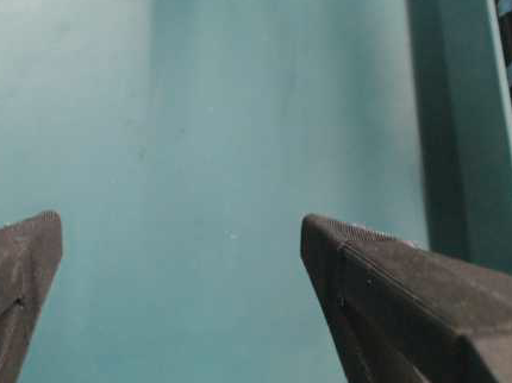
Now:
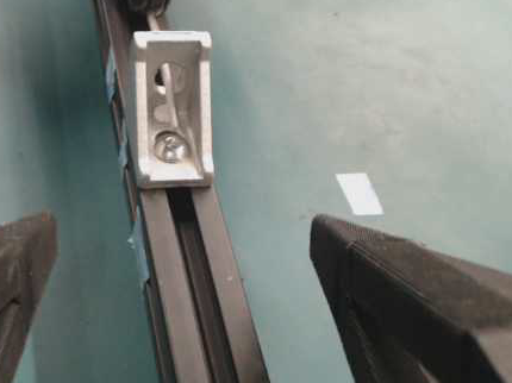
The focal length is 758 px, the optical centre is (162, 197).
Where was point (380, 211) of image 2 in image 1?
out of view
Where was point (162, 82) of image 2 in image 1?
out of view
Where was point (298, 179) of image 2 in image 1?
out of view
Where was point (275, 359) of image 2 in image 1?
out of view
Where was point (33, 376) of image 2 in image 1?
[425, 229]
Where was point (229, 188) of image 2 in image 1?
out of view
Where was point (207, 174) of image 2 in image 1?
out of view
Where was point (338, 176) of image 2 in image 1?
out of view
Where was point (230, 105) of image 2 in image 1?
out of view
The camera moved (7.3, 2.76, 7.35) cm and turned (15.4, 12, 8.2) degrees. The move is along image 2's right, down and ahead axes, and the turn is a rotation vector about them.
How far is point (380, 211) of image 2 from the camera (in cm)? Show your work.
Match in image 1: out of view, so can't triangulate
Depth by eye ≈ 24.0 cm
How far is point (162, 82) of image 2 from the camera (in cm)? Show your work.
Match in image 1: out of view, so can't triangulate
Depth by eye ≈ 19.5 cm
